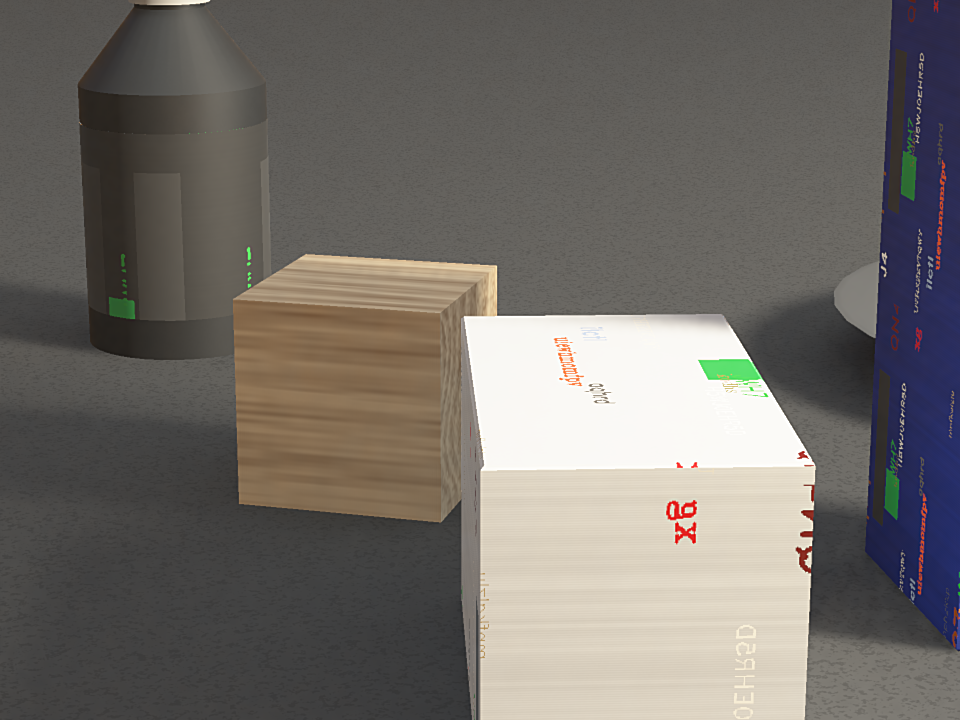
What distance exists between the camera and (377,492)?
2.083 ft

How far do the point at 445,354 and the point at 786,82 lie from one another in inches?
36.70

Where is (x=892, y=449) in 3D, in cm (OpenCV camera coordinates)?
(11.0, 2.4, 58.0)

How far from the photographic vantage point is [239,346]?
0.635 meters

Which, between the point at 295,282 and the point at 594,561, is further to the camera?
the point at 295,282

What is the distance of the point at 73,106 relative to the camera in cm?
140.3

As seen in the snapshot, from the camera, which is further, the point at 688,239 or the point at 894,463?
the point at 688,239

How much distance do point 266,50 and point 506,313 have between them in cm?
85.3

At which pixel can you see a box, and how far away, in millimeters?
[629,523], 438 millimeters

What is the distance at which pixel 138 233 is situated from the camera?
79.3cm

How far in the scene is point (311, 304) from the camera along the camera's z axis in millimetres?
625

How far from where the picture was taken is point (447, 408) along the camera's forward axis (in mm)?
630

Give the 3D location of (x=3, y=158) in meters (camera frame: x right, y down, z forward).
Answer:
(-0.266, -0.113, 1.217)

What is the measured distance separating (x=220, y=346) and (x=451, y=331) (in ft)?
0.658

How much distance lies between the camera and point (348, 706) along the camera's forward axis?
1.668 feet

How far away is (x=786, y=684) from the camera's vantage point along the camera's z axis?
0.449 metres

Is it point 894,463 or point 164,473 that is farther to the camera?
point 164,473

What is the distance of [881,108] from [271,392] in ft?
2.757
